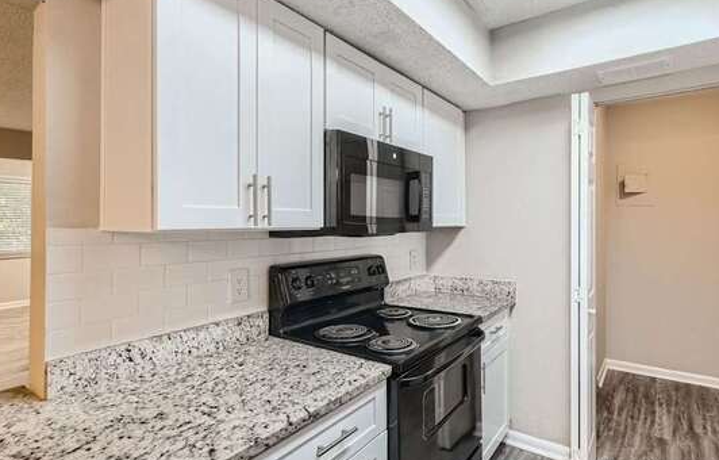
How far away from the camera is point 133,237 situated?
139cm

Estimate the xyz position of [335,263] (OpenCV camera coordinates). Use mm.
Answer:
(-113, 163, 2044)

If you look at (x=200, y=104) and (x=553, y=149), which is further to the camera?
(x=553, y=149)

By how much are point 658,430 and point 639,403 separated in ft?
1.40

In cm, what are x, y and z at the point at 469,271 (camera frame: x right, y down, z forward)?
(75, 28, 273)

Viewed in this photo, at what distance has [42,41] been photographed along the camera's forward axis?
3.99 feet

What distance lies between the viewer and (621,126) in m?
3.60

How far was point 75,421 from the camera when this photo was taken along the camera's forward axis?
106 centimetres

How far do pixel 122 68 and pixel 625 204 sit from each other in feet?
13.1

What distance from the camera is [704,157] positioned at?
10.7ft

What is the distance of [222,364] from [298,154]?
775 mm

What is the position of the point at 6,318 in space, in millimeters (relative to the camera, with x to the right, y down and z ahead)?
(-4073, 1017, 5006)

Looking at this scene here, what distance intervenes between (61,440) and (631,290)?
4.16 m

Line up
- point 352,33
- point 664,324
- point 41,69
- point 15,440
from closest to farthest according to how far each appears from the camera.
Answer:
point 15,440
point 41,69
point 352,33
point 664,324

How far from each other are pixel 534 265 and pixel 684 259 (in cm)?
198

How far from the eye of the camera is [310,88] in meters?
1.54

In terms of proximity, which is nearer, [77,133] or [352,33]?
[77,133]

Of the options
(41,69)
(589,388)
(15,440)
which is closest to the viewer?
(15,440)

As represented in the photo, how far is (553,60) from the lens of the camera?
1990mm

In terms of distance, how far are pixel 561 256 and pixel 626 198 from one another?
6.12 ft

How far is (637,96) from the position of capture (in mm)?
2110

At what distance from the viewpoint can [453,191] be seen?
2.57m

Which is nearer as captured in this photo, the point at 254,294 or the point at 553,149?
the point at 254,294
